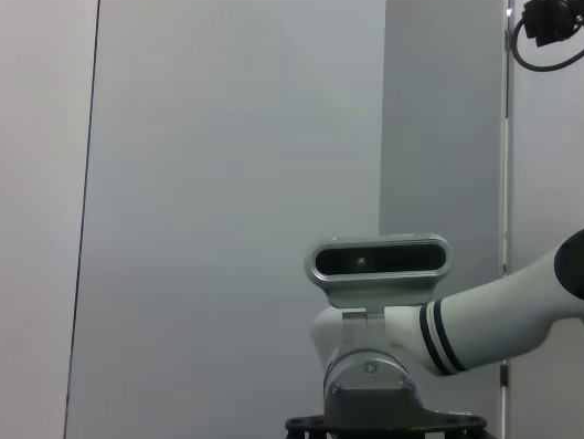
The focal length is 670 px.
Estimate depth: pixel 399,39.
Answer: around 147.1 centimetres
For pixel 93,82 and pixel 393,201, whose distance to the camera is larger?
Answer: pixel 393,201
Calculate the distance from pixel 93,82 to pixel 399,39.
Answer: around 79.1 centimetres
